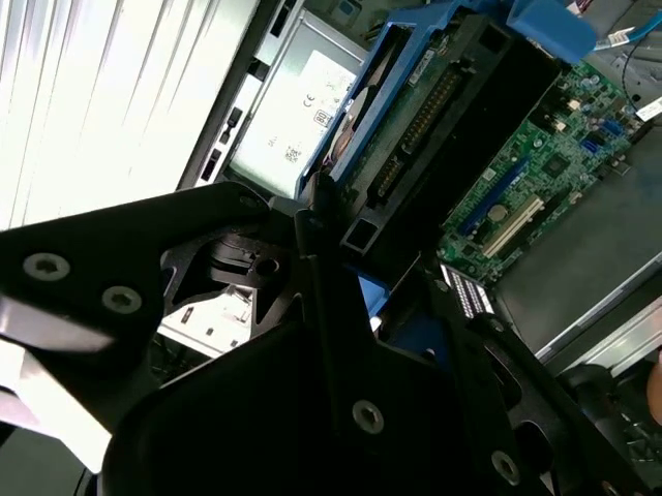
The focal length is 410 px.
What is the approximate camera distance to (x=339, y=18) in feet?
1.243

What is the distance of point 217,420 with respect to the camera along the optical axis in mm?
62

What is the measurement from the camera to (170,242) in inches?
3.35

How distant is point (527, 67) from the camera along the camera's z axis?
0.099 metres

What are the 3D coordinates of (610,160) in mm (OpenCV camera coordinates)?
(287, -87, 413)

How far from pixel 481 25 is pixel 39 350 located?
11.5 centimetres

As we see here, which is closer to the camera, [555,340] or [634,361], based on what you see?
[555,340]

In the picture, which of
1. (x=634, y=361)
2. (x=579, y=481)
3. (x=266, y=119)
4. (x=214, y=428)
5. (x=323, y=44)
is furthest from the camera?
(x=634, y=361)

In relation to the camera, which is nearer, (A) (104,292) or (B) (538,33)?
(A) (104,292)

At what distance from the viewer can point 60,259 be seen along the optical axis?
7.0cm

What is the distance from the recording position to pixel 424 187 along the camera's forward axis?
0.114 m

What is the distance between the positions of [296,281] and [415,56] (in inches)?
3.27

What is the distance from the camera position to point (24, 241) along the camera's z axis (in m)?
0.069

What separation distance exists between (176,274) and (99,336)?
0.101 ft

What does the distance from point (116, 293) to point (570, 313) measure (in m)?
0.385

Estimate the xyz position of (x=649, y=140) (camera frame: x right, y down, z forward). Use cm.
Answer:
(31.3, -10.4, 39.7)

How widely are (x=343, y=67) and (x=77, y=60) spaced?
12.77 inches

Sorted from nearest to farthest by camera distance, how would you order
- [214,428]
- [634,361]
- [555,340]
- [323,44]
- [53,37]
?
1. [214,428]
2. [323,44]
3. [555,340]
4. [53,37]
5. [634,361]

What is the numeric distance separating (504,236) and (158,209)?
43.3cm

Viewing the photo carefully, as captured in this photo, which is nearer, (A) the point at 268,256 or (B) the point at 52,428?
(B) the point at 52,428

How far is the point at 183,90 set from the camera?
0.430 meters

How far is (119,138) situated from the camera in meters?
0.461

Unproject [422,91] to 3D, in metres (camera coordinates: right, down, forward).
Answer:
(0.026, -0.043, 0.113)
